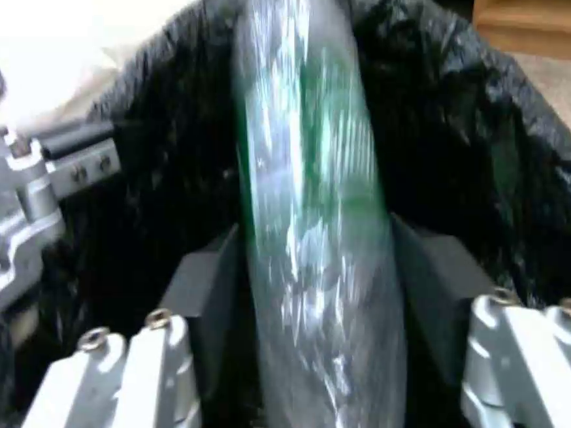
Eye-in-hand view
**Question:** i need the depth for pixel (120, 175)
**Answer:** 16.5 centimeters

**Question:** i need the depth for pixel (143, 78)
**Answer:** 16.5 centimeters

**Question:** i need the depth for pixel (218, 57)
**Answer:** 17.3 centimeters

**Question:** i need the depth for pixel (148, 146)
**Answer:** 17.4 centimeters

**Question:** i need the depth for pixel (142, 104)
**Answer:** 16.7 centimeters

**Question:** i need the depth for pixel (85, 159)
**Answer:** 14.4 centimeters

